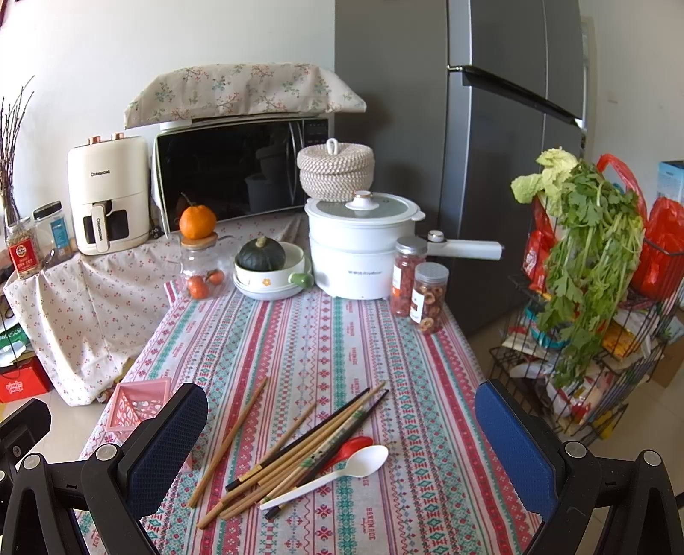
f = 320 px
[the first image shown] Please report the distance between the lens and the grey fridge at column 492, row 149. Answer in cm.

69.1

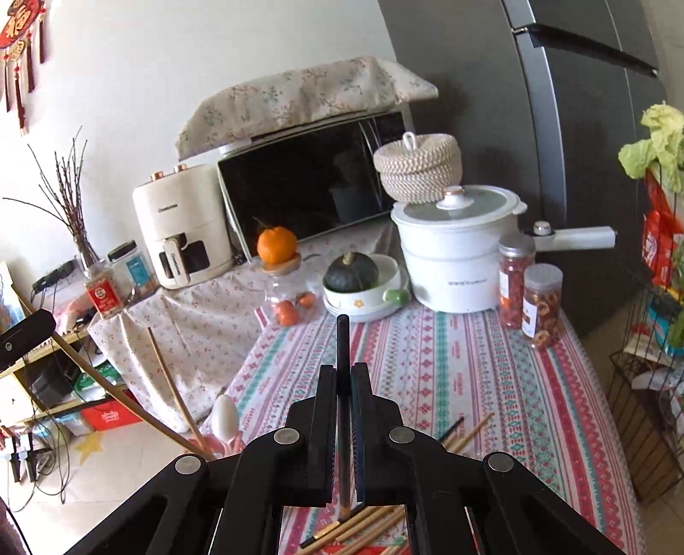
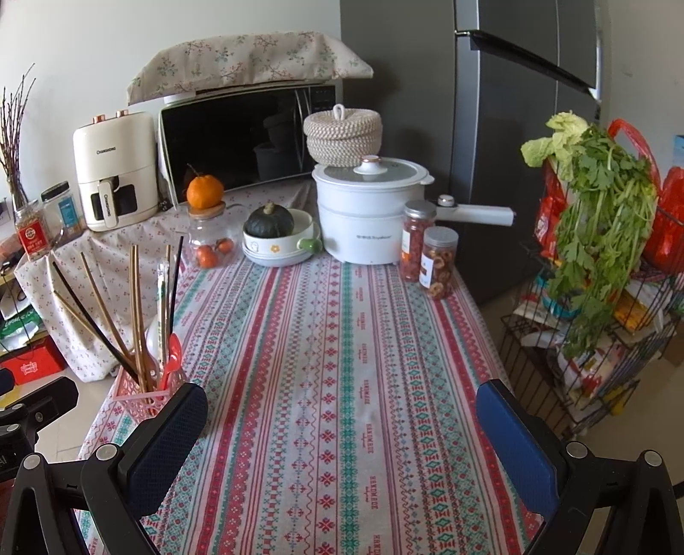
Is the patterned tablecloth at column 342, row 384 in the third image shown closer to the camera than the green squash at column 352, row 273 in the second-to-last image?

Yes

